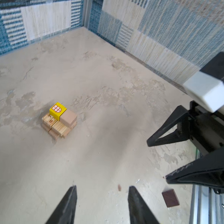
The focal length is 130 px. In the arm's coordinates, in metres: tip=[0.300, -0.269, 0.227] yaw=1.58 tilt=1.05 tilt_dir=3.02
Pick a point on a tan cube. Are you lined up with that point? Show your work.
Tan cube: at (68, 118)
Going straight down, the gripper lands at: (79, 190)
Gap right in the picture: about -0.041 m
Gap up in the picture: about 0.133 m
Picture right, in the arm's axes = (cos(yaw), sin(yaw)) = (cos(1.58), sin(1.58)) = (-0.009, 1.000)
Picture up, in the arm's axes = (-sin(yaw), cos(yaw)) = (-1.000, -0.009)
Move = gap right * picture right + gap up * picture up = -0.041 * (-0.009, 1.000) + 0.133 * (-1.000, -0.009) = (-0.133, -0.042) m
Target = tip + move = (0.300, -0.269) + (-0.133, -0.042) = (0.167, -0.311) m
Length of the move = sqrt((-0.133)^2 + (-0.042)^2) = 0.139 m
Lined up (within 0.02 m)? 0.139 >= 0.02, so no
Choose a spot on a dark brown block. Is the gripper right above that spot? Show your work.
Dark brown block: at (170, 198)
Going straight down, the gripper lands at: (79, 190)
Gap right in the picture: about 0.222 m
Gap up in the picture: about -0.017 m
Picture right, in the arm's axes = (cos(yaw), sin(yaw)) = (cos(1.58), sin(1.58)) = (-0.009, 1.000)
Picture up, in the arm's axes = (-sin(yaw), cos(yaw)) = (-1.000, -0.009)
Move = gap right * picture right + gap up * picture up = 0.222 * (-0.009, 1.000) + (-0.017) * (-1.000, -0.009) = (0.015, 0.222) m
Target = tip + move = (0.300, -0.269) + (0.015, 0.222) = (0.315, -0.047) m
Length of the move = sqrt(0.015^2 + 0.222^2) = 0.223 m
Lined up (within 0.02 m)? 0.223 >= 0.02, so no
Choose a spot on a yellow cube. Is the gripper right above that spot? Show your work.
Yellow cube: at (57, 110)
Going straight down, the gripper lands at: (79, 190)
Gap right in the picture: about -0.068 m
Gap up in the picture: about 0.150 m
Picture right, in the arm's axes = (cos(yaw), sin(yaw)) = (cos(1.58), sin(1.58)) = (-0.009, 1.000)
Picture up, in the arm's axes = (-sin(yaw), cos(yaw)) = (-1.000, -0.009)
Move = gap right * picture right + gap up * picture up = -0.068 * (-0.009, 1.000) + 0.150 * (-1.000, -0.009) = (-0.149, -0.069) m
Target = tip + move = (0.300, -0.269) + (-0.149, -0.069) = (0.151, -0.338) m
Length of the move = sqrt((-0.149)^2 + (-0.069)^2) = 0.164 m
Lined up (within 0.02 m)? 0.164 >= 0.02, so no
